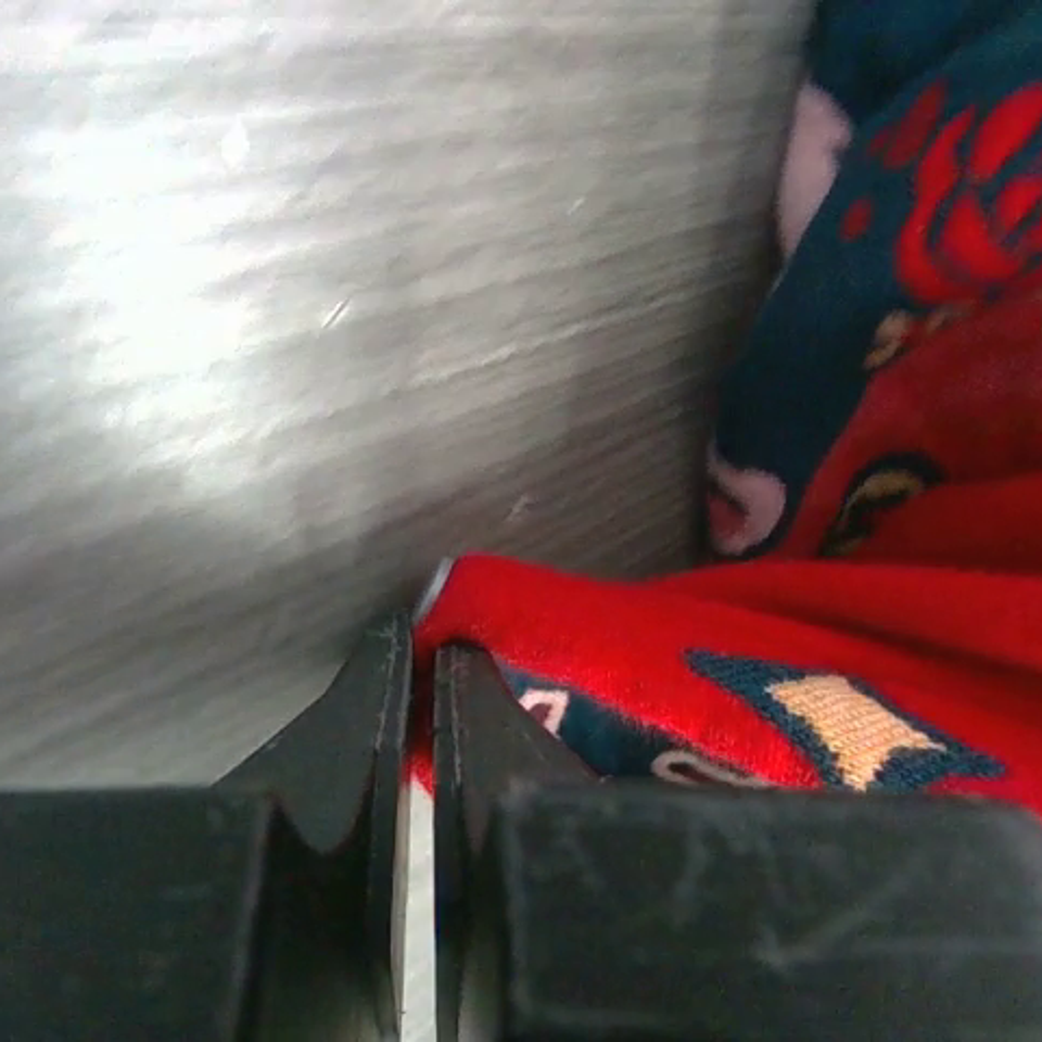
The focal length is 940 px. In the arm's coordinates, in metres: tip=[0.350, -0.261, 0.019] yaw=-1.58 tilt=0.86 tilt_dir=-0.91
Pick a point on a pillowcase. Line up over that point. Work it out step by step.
Pillowcase: at (1032, 652)
Where the gripper would land: (415, 639)
Offset right in the picture ≈ 0.033 m
Offset up in the picture ≈ 0.017 m
Picture right, in the arm's axes = (cos(yaw), sin(yaw)) = (cos(-1.58), sin(-1.58)) = (-0.009, -1.000)
Picture up, in the arm's axes = (-sin(yaw), cos(yaw)) = (1.000, -0.009)
Move = offset right × picture right + offset up × picture up = 0.033 × (-0.009, -1.000) + 0.017 × (1.000, -0.009) = (0.017, -0.033) m
New position = tip + move = (0.350, -0.261) + (0.017, -0.033) = (0.367, -0.294) m
Length of the move = √(0.017² + (-0.033)²) = 0.037 m
Already lined up (within 0.02 m)? 0.037 ≥ 0.02, so no
